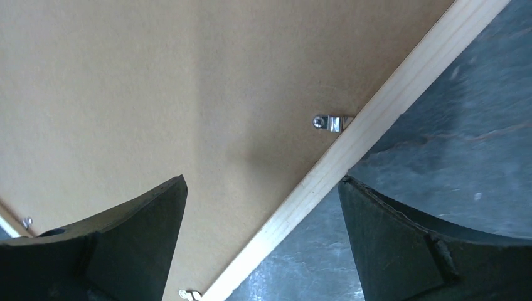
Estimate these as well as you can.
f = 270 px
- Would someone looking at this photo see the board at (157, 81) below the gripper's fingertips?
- No.
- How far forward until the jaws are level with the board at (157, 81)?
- Roughly 78 mm ahead of the tips.
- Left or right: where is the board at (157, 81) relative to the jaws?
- Should be left.
